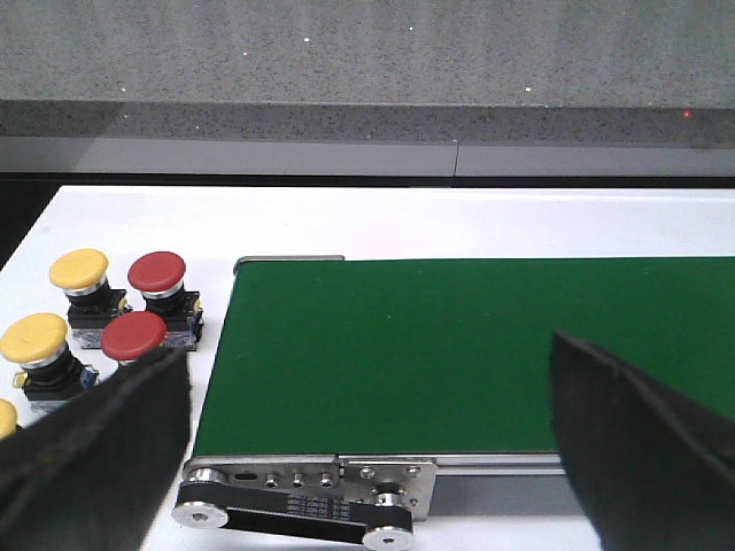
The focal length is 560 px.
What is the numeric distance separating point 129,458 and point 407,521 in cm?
24.9

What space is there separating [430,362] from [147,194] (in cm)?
37.9

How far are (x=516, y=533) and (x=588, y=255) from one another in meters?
0.267

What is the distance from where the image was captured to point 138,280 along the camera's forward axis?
1.256ft

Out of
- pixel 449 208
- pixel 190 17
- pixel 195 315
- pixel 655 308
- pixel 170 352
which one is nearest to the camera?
pixel 170 352

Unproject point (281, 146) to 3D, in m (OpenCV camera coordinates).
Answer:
(-0.087, -0.104, 0.565)

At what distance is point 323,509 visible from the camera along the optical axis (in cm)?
29.0

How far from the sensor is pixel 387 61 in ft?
1.971

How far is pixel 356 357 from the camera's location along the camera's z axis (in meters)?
0.342

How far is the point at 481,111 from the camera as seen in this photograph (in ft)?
1.736

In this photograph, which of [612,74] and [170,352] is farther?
[612,74]

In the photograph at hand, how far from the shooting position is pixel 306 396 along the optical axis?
0.321 m

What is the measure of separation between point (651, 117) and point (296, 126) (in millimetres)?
338

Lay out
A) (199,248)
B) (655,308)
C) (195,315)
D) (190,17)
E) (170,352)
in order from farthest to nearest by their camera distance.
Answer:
1. (190,17)
2. (199,248)
3. (195,315)
4. (655,308)
5. (170,352)

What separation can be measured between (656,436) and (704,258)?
1.262ft

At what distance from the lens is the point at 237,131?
552 mm

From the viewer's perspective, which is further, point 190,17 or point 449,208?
point 190,17

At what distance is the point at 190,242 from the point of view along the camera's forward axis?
524mm

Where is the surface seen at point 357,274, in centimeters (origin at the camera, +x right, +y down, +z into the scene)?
(-0.8, 1.8, 39.5)

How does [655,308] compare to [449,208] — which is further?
[449,208]

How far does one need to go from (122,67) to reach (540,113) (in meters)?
0.423

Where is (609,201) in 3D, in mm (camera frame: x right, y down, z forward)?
(243, -49, 572)

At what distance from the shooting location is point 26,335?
346 mm
